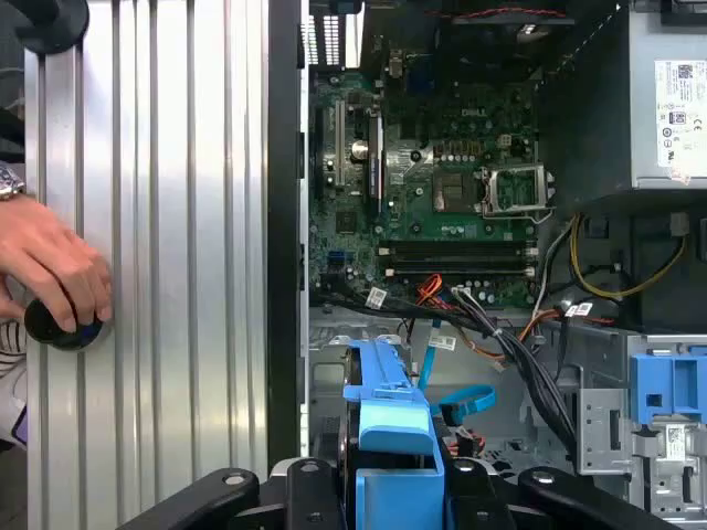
How far away does the point at (660, 336) sit from the point where this was shot? Answer in cm.
Around 30.2 cm
Is the point at (207, 209) nearer to the camera than the point at (662, 56), or the other way round?
The point at (662, 56)
How far does the point at (666, 324) sit from the black knob at pixel (45, 326)? Answer in cm.
Around 59.1 cm
Given the point at (666, 324) and the point at (605, 363), return the one farther from the camera.
The point at (666, 324)
At what distance from the camera does the black knob at pixel (45, 326) appear? Answer in cm.
Around 41.1 cm
Camera-to-point at (46, 449) range? Answer in cm.
Around 46.1 cm
What's the range from the camera to the point at (328, 413)? Answer in cm.
Around 45.9 cm
Straight-line distance, the point at (605, 363) to the point at (46, 449)? Answer in cm.
Around 54.8 cm
